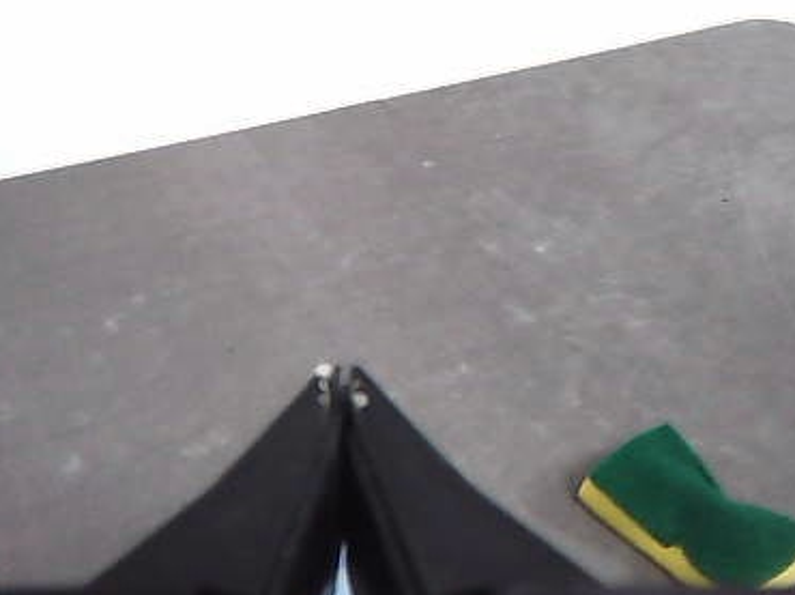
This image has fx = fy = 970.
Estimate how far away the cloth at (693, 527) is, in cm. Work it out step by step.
True span ≈ 5.3 cm
Edge pixels: (663, 570), (722, 488)
Apparent span = √((722 − 663)² + (570 − 488)²) = 101 px
Distance from the camera = focal length × true span / apparent span = 970 × 5.3 / 101 = 50.9 cm
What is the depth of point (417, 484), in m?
0.095
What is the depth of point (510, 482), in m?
0.566
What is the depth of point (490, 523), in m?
0.088
